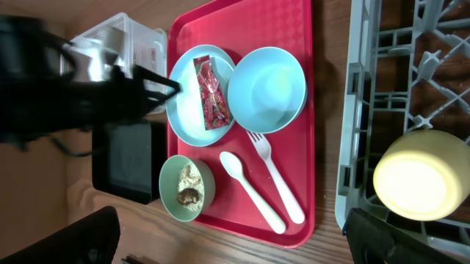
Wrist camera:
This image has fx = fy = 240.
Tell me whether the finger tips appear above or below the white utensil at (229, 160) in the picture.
The finger tips appear below the white utensil at (229, 160) in the picture.
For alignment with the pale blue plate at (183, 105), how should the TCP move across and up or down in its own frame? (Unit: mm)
It's 101mm to the left and 81mm down.
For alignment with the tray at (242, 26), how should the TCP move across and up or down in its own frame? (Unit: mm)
It needs 14mm to the right and 67mm up.
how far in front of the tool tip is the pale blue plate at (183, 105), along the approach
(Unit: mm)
About 389mm.
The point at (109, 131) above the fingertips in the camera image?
Yes.
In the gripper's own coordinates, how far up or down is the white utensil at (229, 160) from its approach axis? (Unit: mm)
It's 141mm down.
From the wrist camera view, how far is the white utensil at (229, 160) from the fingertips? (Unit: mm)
Something like 311mm.
